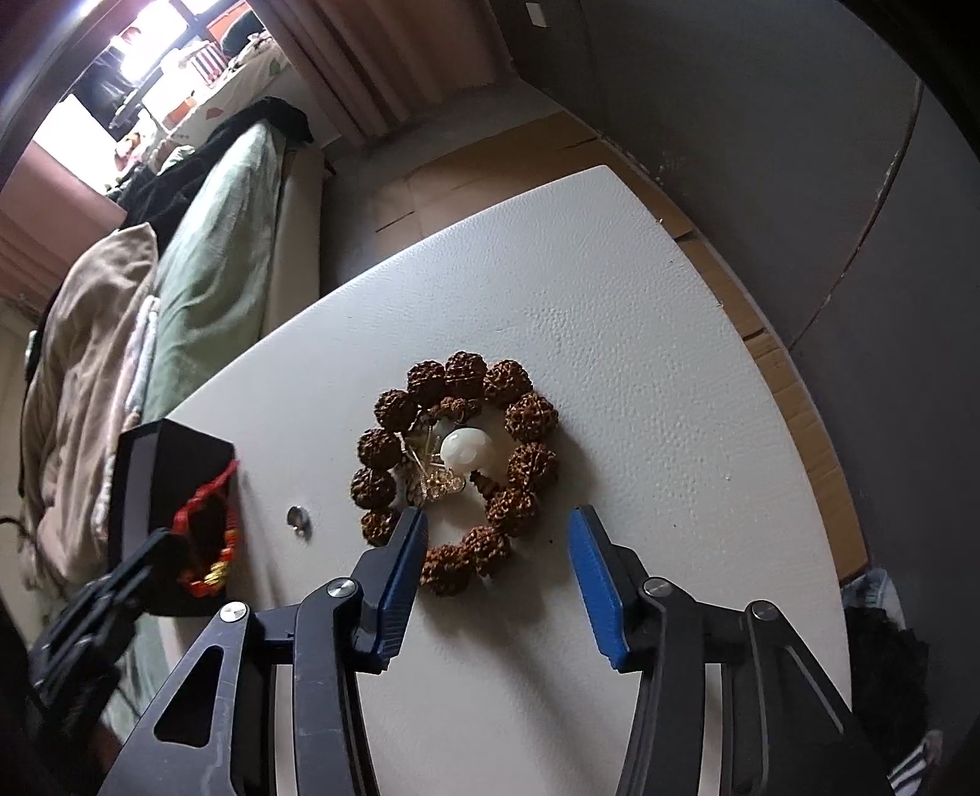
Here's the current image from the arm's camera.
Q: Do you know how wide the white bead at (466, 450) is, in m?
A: 0.019 metres
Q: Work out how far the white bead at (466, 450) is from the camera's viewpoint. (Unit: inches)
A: 5.3 inches
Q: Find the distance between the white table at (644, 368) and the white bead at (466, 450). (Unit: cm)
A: 7.6 centimetres
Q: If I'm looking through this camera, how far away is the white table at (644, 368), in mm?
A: 139 millimetres
